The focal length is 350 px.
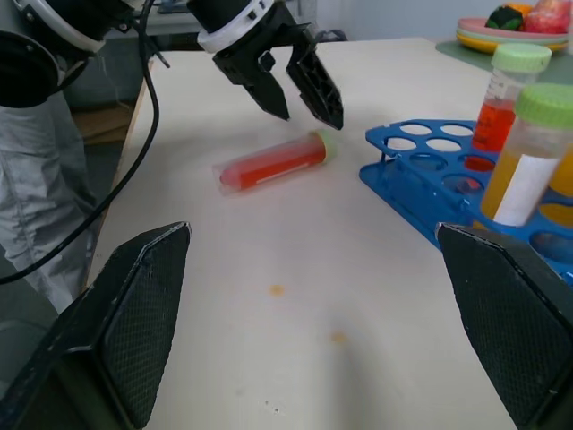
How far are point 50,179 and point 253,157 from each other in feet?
2.24

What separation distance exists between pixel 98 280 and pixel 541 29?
32.74 inches

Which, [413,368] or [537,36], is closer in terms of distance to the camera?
[413,368]

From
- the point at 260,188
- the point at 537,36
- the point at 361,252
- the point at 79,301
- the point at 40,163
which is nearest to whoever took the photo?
the point at 79,301

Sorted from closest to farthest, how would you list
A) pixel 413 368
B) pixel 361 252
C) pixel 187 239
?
pixel 187 239 < pixel 413 368 < pixel 361 252

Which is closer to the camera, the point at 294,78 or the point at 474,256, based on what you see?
the point at 474,256

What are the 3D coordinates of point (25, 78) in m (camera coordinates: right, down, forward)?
(-0.187, -0.098, 0.253)

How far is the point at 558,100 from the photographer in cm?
16.4

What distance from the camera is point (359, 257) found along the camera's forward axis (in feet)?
0.81

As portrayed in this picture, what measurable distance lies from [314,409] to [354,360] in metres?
0.03

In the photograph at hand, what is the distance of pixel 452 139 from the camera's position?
0.968ft

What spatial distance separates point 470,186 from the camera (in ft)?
0.78

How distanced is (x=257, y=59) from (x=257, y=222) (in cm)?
12.8

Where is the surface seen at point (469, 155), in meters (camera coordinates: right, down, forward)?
(0.145, -0.045, 0.272)

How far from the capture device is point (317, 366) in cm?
18.2

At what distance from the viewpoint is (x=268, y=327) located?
201 millimetres

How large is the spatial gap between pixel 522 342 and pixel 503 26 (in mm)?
769

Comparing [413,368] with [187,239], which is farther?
[413,368]

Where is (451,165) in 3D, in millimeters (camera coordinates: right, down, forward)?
(124, -36, 258)

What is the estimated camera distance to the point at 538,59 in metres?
0.23

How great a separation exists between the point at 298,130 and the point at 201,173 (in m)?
0.13

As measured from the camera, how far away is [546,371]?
6.0cm

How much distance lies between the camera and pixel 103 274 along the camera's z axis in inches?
2.59
